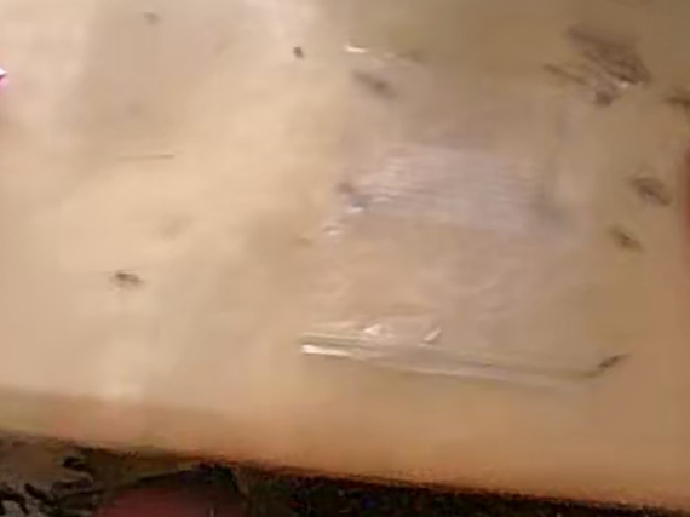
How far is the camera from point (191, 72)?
0.461 meters

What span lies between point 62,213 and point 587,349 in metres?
0.260

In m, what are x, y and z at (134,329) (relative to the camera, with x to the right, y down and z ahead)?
(-0.100, 0.034, 0.425)

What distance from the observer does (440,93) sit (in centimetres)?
46.4

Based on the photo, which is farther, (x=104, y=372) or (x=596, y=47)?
(x=596, y=47)

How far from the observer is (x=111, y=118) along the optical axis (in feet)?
1.486

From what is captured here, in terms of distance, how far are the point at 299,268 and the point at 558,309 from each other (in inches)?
4.86

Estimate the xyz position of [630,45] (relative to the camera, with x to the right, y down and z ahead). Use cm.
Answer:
(14.7, -11.0, 47.2)

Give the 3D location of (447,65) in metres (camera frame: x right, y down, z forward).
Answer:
(0.053, -0.099, 0.469)

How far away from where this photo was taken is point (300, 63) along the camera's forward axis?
0.466 metres

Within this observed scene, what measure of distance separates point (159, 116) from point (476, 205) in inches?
6.50

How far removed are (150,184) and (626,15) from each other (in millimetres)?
259

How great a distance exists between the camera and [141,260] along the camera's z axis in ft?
1.433

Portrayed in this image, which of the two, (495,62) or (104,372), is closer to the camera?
(104,372)

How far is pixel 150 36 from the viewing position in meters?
0.466

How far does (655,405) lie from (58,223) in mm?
293

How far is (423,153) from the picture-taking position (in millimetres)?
453

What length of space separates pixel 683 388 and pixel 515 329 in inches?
3.02

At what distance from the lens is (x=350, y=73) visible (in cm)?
46.5

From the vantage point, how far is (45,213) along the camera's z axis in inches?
17.36

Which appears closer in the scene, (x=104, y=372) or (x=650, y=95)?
(x=104, y=372)
